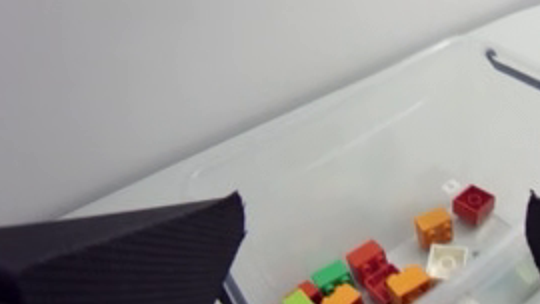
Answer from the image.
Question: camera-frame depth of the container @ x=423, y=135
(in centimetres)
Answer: That's 39.0 cm.

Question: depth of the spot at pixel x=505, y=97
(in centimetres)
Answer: That's 35.3 cm.

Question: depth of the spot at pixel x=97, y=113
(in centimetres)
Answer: That's 59.0 cm.

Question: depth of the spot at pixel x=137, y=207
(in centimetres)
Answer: That's 60.3 cm.

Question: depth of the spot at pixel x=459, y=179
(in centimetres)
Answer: That's 43.7 cm.

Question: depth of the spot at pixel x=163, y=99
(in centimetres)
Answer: That's 61.3 cm.

